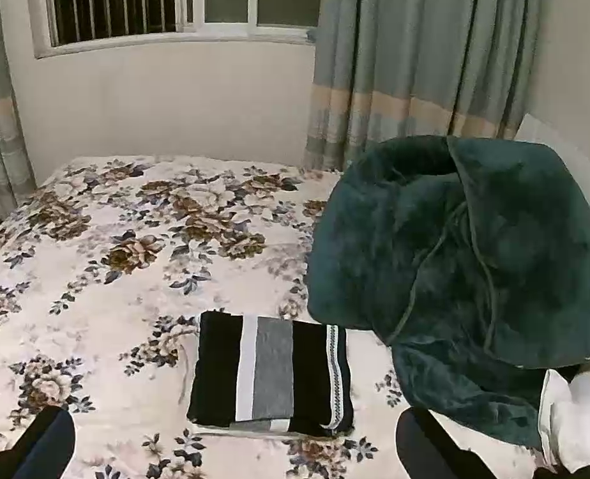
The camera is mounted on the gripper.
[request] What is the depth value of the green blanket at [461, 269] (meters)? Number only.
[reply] 0.894
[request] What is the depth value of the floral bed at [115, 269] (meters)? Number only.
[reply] 0.955
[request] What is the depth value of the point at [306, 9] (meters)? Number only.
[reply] 1.396
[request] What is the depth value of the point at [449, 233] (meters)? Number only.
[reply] 0.935
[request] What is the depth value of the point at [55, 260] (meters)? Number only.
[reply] 0.964
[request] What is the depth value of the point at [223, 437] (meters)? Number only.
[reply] 0.623
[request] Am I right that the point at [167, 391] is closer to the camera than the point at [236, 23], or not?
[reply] yes
